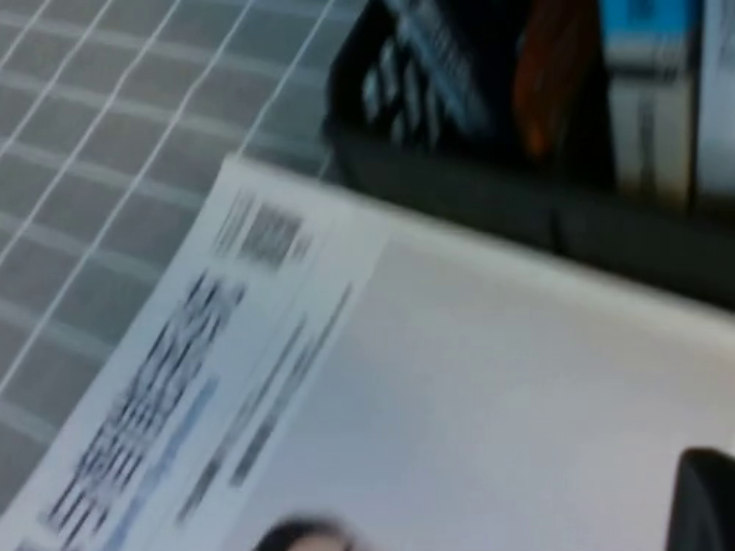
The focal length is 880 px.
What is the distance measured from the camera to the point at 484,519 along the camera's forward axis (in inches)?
9.76

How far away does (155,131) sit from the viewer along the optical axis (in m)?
0.46

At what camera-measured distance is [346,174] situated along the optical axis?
0.31 m

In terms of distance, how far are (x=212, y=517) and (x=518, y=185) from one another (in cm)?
13.9

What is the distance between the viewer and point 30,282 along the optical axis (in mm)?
429

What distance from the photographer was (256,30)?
0.47 m

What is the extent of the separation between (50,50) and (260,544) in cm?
36.5

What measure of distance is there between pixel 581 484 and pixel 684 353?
48 mm

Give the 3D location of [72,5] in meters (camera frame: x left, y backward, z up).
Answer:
(0.177, -0.537, 0.162)

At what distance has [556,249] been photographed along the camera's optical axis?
0.909 feet

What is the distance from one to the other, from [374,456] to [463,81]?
4.73 inches

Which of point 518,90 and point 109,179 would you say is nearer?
point 518,90

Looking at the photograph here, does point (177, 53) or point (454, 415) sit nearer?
point (454, 415)

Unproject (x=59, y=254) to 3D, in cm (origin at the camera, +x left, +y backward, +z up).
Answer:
(14.9, -43.3, 1.0)

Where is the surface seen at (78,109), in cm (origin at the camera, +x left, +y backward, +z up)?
(15.7, -48.8, 9.1)

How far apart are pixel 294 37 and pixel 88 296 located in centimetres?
16.9

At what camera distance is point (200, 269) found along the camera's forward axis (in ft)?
1.07

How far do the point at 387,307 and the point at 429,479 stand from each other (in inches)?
2.38

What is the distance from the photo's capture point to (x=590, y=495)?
0.24 meters

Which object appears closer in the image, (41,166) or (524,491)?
(524,491)

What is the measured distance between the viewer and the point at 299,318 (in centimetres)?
30.1
